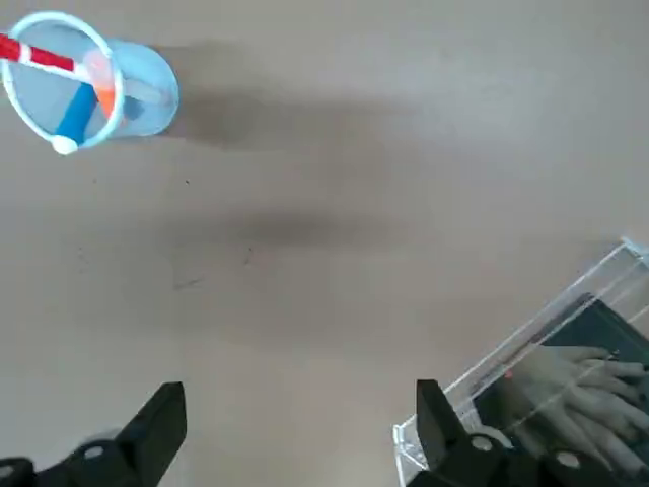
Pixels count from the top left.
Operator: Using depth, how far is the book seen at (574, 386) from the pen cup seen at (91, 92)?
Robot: 47.2 centimeters
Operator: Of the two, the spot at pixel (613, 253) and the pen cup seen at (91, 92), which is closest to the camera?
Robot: the pen cup seen at (91, 92)
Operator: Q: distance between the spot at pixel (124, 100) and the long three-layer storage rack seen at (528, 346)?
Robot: 42.9 centimeters
